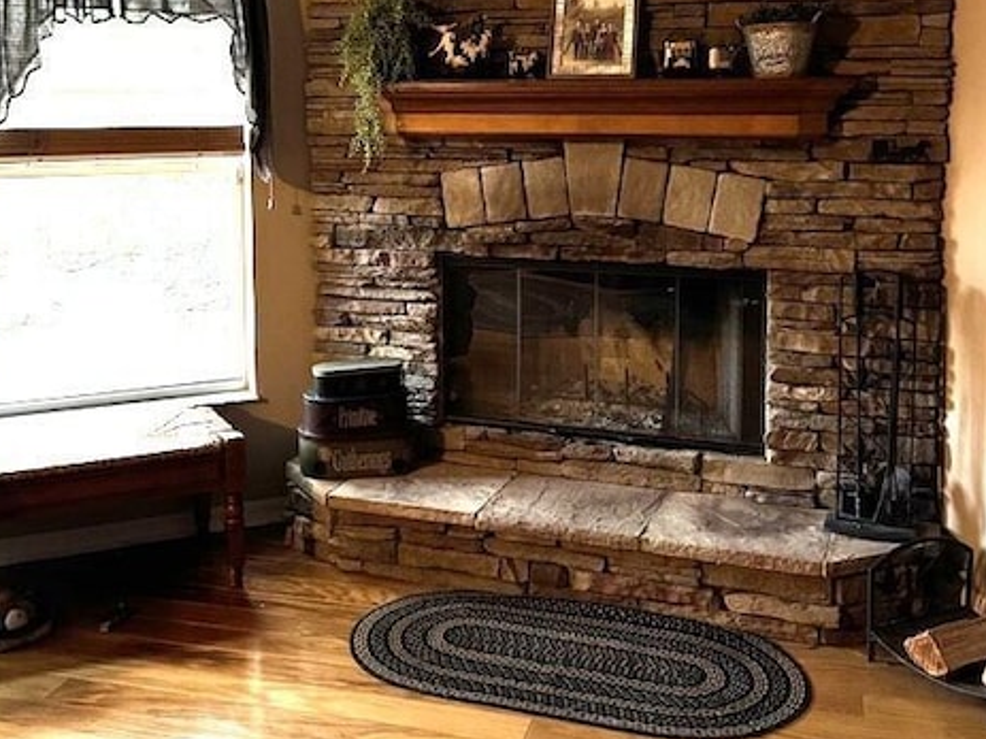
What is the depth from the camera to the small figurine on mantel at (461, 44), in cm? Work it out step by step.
Edges: (428, 48), (495, 48)
True span parallel to the image plane ≈ 21.4 cm
Span in pixels = 495 − 428 = 67 px
Focal length ≈ 1240 px
Depth = focal length × true span ÷ span in pixels = 1240 × 21.4 ÷ 67 = 396.1 cm
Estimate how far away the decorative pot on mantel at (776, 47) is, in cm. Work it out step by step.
Edges: (741, 36), (817, 36)
True span parallel to the image plane ≈ 21.5 cm
Span in pixels = 817 − 741 = 76 px
Depth = focal length × true span ÷ span in pixels = 1240 × 21.5 ÷ 76 = 350.8 cm
